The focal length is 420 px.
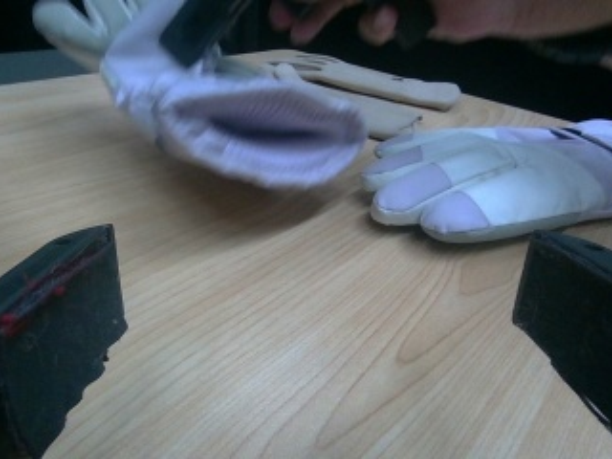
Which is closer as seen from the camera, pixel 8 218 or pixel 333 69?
pixel 8 218

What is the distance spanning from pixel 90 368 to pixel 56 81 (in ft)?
1.552

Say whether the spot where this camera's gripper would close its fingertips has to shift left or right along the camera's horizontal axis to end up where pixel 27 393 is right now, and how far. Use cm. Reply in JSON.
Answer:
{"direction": "left", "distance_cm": 4.3}

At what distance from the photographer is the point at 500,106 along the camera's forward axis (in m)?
0.503

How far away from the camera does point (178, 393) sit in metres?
0.144

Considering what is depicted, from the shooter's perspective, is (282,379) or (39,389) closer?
(39,389)

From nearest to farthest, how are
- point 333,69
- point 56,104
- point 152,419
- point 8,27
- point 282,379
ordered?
point 152,419, point 282,379, point 56,104, point 333,69, point 8,27

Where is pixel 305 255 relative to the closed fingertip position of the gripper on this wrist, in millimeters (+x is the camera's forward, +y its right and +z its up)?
(106, -3, -6)

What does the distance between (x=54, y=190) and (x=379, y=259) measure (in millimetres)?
201

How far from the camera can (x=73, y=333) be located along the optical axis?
70 mm

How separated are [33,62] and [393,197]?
1.617m

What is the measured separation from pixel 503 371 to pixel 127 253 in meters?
0.178

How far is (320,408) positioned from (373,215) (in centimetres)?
12.4

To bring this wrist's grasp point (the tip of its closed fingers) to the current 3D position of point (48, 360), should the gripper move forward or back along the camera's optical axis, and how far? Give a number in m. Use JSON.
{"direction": "back", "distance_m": 0.051}

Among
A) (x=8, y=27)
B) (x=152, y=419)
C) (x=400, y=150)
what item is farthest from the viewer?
(x=8, y=27)

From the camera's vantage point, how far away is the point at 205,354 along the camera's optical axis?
6.26 inches

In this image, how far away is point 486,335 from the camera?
0.185 m

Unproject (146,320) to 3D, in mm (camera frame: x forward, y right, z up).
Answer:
(169, -67, -38)

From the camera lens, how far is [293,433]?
0.448 feet

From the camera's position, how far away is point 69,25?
10.58 inches

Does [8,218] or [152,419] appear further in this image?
[8,218]

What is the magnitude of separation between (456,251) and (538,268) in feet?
0.512

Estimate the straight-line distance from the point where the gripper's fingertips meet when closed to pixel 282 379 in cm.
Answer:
6.4

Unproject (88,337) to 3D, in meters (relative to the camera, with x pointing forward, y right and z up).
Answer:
(0.075, -0.041, -0.020)

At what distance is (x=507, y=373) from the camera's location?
0.168m

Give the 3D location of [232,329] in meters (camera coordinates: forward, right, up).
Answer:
(0.171, -0.031, -0.042)

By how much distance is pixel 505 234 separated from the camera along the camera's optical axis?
0.771 feet
